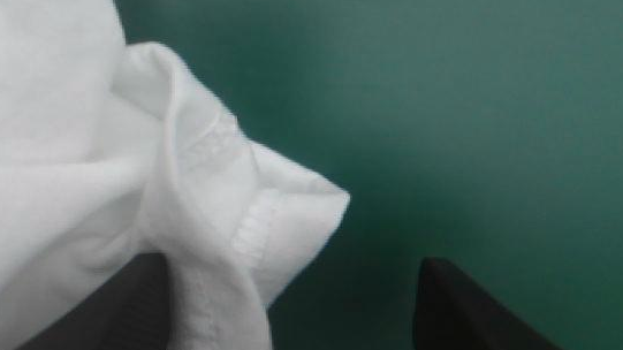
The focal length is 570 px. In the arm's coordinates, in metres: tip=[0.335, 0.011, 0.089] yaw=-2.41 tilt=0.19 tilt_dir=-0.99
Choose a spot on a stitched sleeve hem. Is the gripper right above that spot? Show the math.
Stitched sleeve hem: at (248, 226)
Where the gripper would land: (290, 273)
Error right in the image ≈ -0.009 m
Error up in the image ≈ 0.016 m
Image right, in the arm's axes = (cos(yaw), sin(yaw)) = (cos(-2.41), sin(-2.41)) = (-0.744, -0.668)
Image up, in the arm's axes = (-sin(yaw), cos(yaw)) = (0.668, -0.744)
Move = error right * image right + error up * image up = -0.009 * (-0.744, -0.668) + 0.016 * (0.668, -0.744) = (0.017, -0.006) m
New position = tip + move = (0.335, 0.011) + (0.017, -0.006) = (0.352, 0.005) m
Length of the move = sqrt(0.017^2 + (-0.006)^2) = 0.018 m
Lined up (within 0.02 m)? 0.018 < 0.02, so yes
